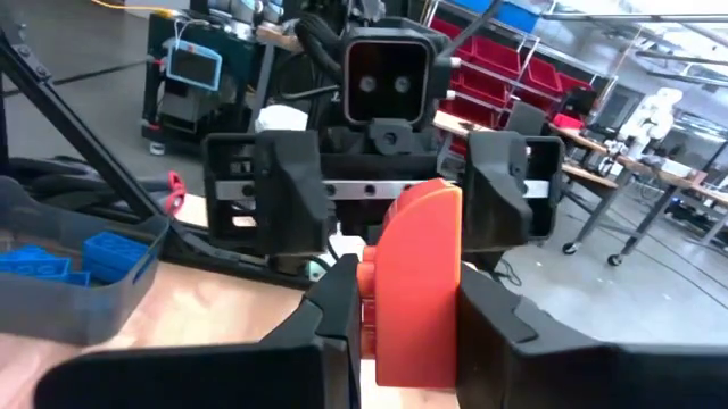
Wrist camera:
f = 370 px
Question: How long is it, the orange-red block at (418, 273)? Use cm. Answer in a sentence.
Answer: I make the orange-red block at (418, 273) about 4.7 cm.

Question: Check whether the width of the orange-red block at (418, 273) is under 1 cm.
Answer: No.

